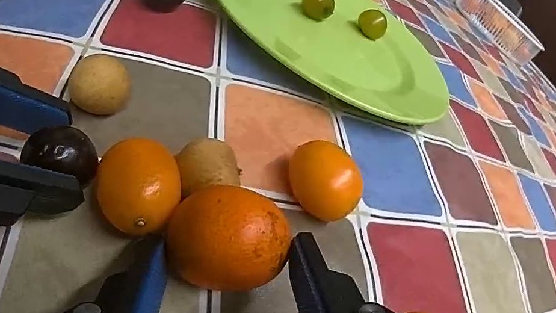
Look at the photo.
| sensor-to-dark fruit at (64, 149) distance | 0.116 m |
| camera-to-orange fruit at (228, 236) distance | 0.105 m |
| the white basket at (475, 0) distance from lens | 0.652 m |
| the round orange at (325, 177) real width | 0.031 m |
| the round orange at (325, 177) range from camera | 0.153 m |
